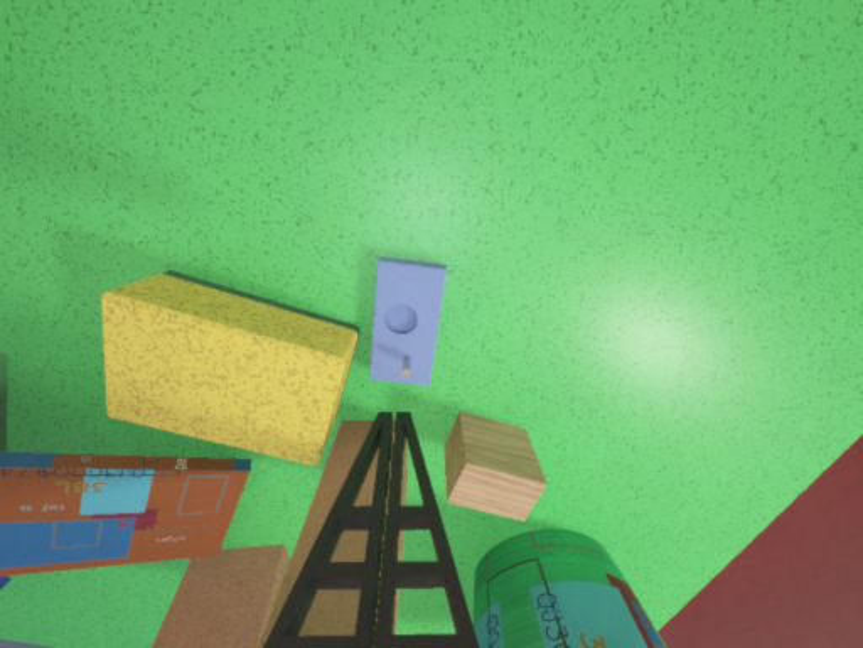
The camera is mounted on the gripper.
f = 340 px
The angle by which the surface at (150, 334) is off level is 0 degrees.
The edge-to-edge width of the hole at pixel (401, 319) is 1.7 cm.
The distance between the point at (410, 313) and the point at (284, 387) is 7.1 cm.
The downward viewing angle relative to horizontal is 67 degrees.
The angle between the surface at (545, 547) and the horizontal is 82 degrees.
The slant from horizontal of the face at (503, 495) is 0 degrees.
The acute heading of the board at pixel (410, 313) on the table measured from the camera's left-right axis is 83 degrees.
